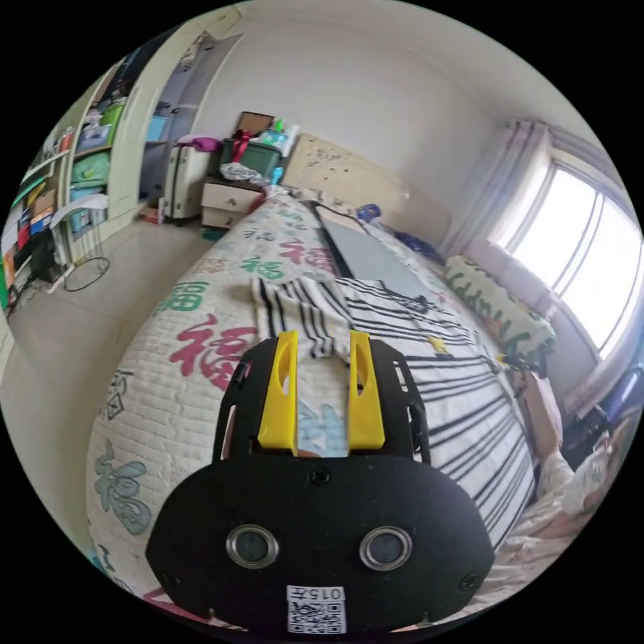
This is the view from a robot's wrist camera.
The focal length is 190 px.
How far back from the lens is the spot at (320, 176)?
Approximately 68.0 in.
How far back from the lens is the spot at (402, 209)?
Approximately 84.4 in.
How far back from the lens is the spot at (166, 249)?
Approximately 45.4 in.
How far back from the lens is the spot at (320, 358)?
Approximately 13.0 in.
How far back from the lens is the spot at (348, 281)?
Approximately 21.5 in.
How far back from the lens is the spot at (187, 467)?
Approximately 5.3 in.
